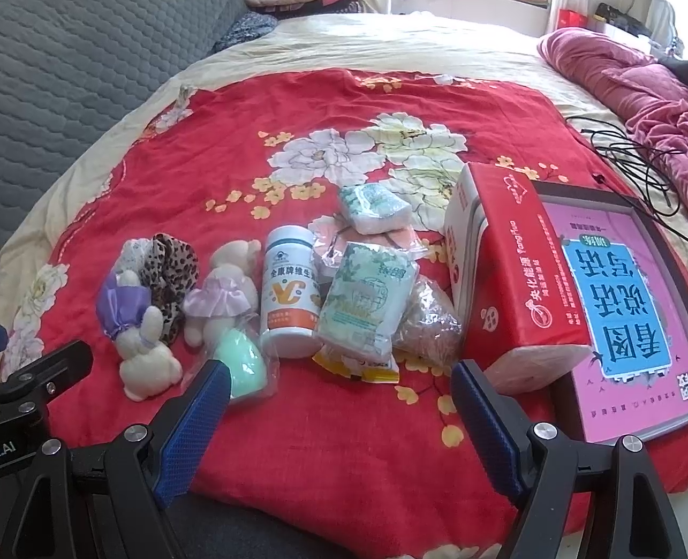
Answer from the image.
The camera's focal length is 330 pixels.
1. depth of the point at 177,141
Close to 0.504 m.
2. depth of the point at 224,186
Close to 0.402 m.
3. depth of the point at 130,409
Close to 0.215 m.
